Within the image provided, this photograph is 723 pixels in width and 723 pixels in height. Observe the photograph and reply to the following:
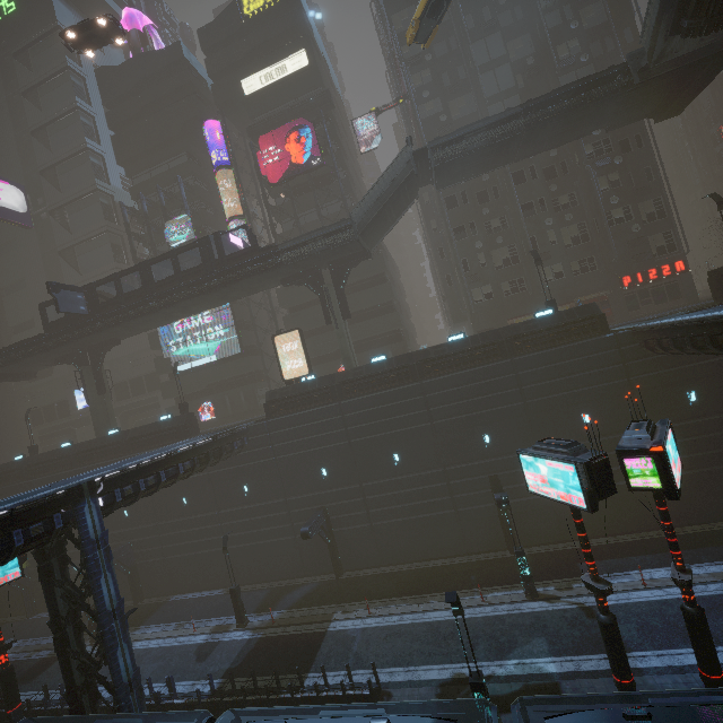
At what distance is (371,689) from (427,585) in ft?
26.7

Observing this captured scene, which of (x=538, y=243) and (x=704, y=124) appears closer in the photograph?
(x=538, y=243)

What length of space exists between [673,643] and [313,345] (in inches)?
1251

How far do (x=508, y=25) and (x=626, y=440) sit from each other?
40446mm

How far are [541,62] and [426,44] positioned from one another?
1700cm

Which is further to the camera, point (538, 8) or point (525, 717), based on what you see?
point (538, 8)

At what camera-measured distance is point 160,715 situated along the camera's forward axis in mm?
17188

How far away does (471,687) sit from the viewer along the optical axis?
39.5 feet

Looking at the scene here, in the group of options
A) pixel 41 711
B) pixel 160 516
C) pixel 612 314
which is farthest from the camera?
pixel 612 314

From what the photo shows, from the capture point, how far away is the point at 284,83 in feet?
125

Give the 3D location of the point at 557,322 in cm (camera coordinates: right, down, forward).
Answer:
(1244, -247, 2295)

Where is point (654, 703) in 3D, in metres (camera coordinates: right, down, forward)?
(6.67, 7.78, 8.23)

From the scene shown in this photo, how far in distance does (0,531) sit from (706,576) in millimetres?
29359

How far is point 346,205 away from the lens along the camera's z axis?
1375 inches

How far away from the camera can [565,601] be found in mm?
17859

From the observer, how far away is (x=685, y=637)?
47.1 ft

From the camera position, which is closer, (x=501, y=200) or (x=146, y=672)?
(x=146, y=672)

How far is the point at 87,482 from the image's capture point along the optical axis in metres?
15.5

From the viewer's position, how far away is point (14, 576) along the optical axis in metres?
18.3

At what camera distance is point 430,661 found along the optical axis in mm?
16422

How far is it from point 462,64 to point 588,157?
49.0ft

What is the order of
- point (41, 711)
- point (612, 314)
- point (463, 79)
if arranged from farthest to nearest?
1. point (463, 79)
2. point (612, 314)
3. point (41, 711)

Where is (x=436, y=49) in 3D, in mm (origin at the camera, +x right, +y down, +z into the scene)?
(7254, -30161, 34906)
